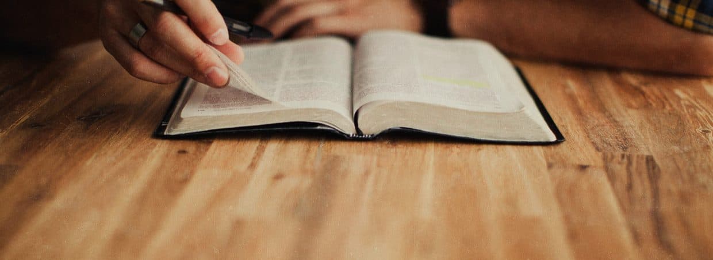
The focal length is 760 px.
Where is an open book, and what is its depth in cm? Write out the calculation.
Location: (371, 90)
Edge pixels: (180, 90), (533, 93)
Size in pixels = sqrt((533 - 180)^2 + (93 - 90)^2) = 353 px
True size: about 29.0 cm
Distance from the camera = focal length * true size / size in pixels = 760 * 29.0 / 353 = 62.4 cm
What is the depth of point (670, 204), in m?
0.531
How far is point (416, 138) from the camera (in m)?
0.608
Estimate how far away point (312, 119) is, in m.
0.589
